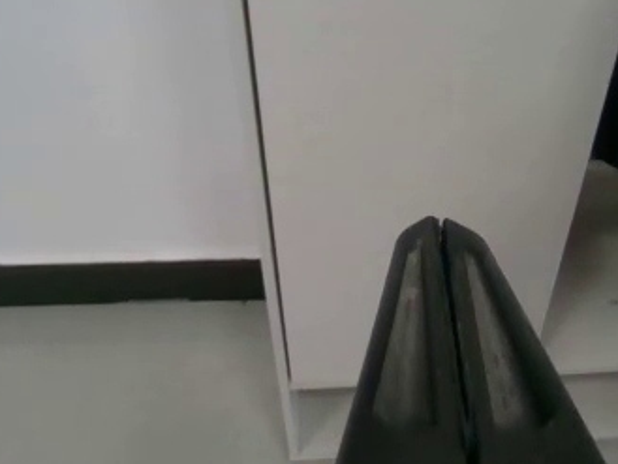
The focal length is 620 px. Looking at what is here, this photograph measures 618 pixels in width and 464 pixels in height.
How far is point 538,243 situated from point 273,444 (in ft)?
1.286

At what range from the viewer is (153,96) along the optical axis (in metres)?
0.713

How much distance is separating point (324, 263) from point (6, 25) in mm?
424

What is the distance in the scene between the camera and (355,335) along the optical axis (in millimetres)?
566

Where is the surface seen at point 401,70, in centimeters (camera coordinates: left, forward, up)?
(-6.3, 41.3, 10.9)

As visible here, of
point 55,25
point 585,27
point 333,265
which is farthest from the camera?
point 55,25

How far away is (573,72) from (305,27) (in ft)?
0.611

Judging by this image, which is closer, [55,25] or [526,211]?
[526,211]

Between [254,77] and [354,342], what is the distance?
0.268 meters

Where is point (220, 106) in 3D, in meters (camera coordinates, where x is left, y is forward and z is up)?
(0.096, 0.716, 0.141)

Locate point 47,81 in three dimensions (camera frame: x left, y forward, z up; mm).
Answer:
(277, 705, 160)

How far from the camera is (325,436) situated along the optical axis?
27.50 inches

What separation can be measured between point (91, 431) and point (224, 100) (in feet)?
1.343

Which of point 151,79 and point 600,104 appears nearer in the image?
point 600,104

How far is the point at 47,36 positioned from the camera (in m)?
0.676

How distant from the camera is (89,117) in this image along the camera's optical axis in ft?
2.393

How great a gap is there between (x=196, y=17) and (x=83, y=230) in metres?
0.322

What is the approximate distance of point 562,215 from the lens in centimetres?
47.8

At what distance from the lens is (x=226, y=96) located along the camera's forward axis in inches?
27.65

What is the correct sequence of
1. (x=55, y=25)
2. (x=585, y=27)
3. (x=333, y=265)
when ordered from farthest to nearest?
(x=55, y=25) → (x=333, y=265) → (x=585, y=27)

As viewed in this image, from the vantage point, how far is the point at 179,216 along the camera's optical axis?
31.88 inches

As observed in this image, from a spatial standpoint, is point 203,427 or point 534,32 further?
point 203,427

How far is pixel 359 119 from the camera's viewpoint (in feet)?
1.426
